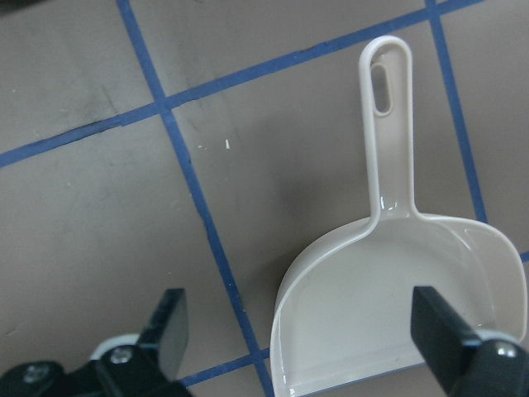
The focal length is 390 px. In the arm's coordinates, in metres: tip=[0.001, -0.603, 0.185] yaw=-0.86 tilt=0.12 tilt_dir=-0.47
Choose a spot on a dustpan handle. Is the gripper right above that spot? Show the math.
Dustpan handle: pixel (386, 57)
Going straight down, the gripper lands at: (266, 208)
Offset right in the picture ≈ 0.073 m
Offset up in the picture ≈ 0.110 m
Picture right, in the arm's axes = (cos(yaw), sin(yaw)) = (cos(-0.86), sin(-0.86)) = (0.652, -0.758)
Picture up, in the arm's axes = (-sin(yaw), cos(yaw)) = (0.758, 0.652)
Move = offset right * picture right + offset up * picture up = 0.073 * (0.652, -0.758) + 0.110 * (0.758, 0.652) = (0.131, 0.016) m
Target = tip + move = (0.001, -0.603) + (0.131, 0.016) = (0.132, -0.587) m
Distance to move = sqrt(0.131^2 + 0.016^2) = 0.132 m
Lined up (within 0.02 m)? 0.132 >= 0.02, so no
